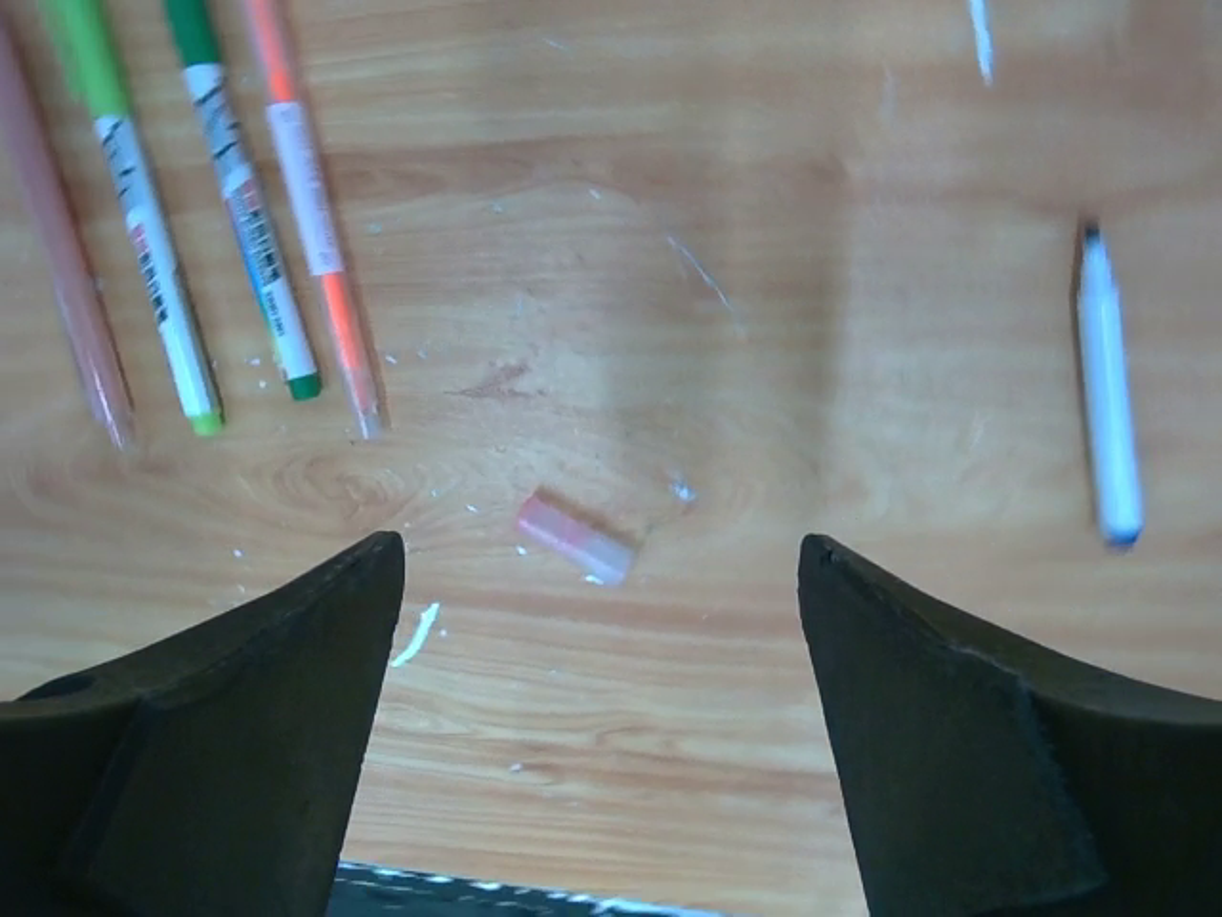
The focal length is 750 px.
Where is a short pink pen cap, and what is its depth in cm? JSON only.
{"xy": [575, 537], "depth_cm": 24.2}
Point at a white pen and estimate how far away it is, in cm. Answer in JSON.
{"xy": [1108, 383], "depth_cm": 19.0}
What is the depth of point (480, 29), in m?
0.20
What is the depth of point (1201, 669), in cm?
21.4
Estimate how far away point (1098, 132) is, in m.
0.18
